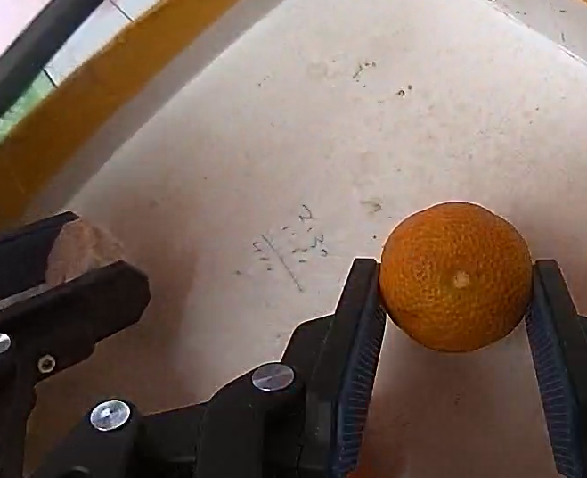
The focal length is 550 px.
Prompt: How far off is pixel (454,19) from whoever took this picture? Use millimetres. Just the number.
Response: 165

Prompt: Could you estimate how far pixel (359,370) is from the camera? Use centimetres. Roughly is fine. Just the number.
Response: 9

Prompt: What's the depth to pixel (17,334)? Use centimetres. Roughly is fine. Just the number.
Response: 12

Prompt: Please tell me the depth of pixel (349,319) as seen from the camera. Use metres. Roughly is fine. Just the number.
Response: 0.10

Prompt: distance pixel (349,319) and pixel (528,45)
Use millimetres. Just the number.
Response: 111

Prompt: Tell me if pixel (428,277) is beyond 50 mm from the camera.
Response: yes

